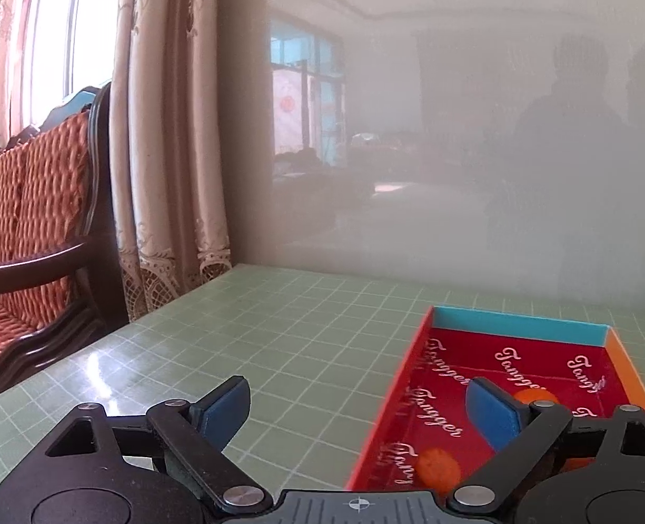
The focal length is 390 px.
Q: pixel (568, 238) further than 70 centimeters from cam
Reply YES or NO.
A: NO.
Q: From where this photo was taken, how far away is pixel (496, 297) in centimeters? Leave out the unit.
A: 47.6
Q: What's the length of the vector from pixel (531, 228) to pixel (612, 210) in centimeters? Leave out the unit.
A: 12.1
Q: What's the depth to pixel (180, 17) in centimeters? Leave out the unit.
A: 56.4
